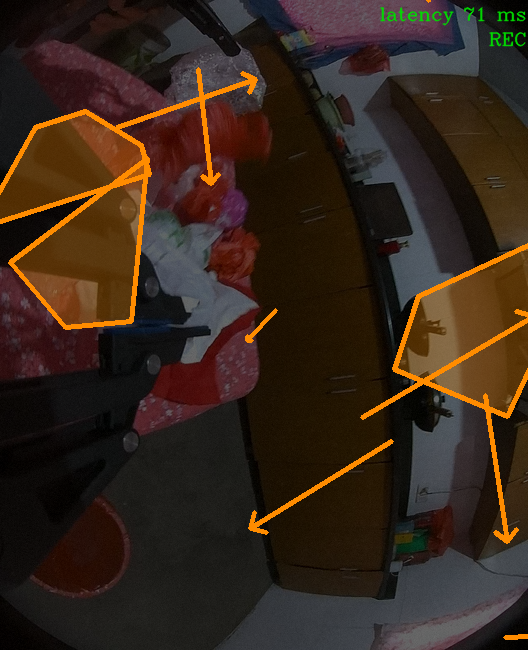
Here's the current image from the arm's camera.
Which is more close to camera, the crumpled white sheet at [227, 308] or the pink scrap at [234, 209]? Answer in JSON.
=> {"result": "crumpled white sheet"}
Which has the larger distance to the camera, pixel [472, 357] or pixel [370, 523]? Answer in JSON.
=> {"result": "pixel [472, 357]"}
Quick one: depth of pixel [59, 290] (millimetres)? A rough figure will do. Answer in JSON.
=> {"result_mm": 165}
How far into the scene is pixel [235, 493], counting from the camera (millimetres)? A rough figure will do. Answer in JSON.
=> {"result_mm": 1026}
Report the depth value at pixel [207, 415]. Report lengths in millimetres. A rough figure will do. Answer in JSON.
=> {"result_mm": 1005}
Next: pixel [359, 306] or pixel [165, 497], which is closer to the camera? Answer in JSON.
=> {"result": "pixel [165, 497]"}
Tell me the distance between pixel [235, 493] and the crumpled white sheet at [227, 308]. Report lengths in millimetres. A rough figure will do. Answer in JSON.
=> {"result_mm": 1223}
